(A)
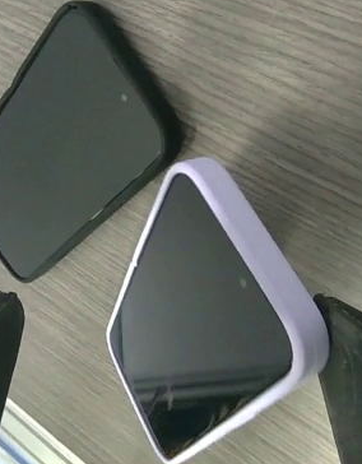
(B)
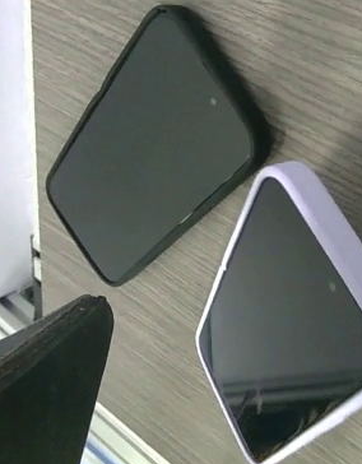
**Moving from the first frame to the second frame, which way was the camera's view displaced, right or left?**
Left.

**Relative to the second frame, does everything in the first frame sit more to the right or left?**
Left.

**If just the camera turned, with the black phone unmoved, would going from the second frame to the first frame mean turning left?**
No.

